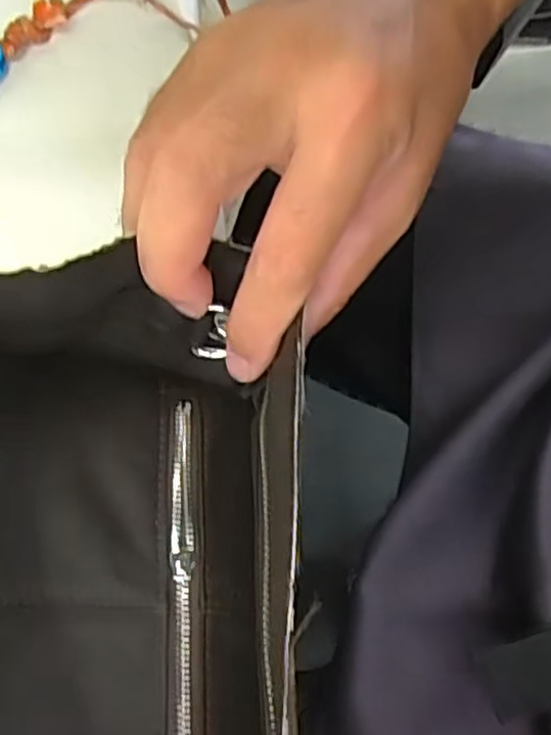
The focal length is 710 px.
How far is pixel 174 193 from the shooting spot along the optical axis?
7.84 inches

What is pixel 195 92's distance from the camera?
0.213 m

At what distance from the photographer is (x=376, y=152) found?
0.207 metres

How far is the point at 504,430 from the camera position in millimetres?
404

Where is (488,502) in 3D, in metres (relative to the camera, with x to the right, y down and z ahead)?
(0.119, 0.076, 0.395)

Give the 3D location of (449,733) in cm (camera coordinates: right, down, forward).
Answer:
(8.4, 17.7, 32.5)

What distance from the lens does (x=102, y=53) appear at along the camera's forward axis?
33.5cm

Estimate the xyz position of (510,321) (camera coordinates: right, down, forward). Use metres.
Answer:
(0.141, -0.026, 0.441)

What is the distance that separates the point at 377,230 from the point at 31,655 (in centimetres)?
17.4

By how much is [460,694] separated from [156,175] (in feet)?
0.935

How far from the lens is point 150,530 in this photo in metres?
0.228

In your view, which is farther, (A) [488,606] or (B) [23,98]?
(A) [488,606]

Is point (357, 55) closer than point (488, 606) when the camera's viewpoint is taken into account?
Yes

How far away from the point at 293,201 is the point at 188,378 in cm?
8.5

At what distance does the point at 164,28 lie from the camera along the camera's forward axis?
0.336 meters

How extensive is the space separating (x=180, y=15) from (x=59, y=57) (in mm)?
57

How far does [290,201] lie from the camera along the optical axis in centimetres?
20.8

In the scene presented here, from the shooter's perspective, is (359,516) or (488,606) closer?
(488,606)

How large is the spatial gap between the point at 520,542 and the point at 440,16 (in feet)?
0.882

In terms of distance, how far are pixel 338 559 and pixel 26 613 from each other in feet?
2.815

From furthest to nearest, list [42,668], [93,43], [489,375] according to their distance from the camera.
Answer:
[489,375] → [93,43] → [42,668]

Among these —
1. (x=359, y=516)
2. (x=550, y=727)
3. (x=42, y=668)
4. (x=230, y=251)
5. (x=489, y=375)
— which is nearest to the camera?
(x=42, y=668)

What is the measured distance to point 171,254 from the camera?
0.207 meters
